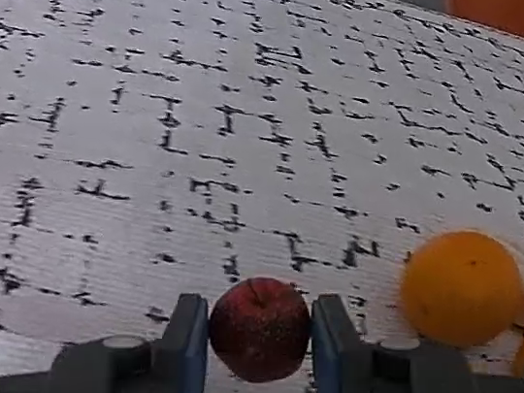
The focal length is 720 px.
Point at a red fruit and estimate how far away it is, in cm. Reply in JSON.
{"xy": [262, 317], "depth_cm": 13.5}
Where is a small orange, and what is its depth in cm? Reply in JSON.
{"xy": [462, 291], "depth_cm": 21.1}
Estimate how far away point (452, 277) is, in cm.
21.3
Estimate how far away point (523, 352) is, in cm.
21.0
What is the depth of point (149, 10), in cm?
37.9
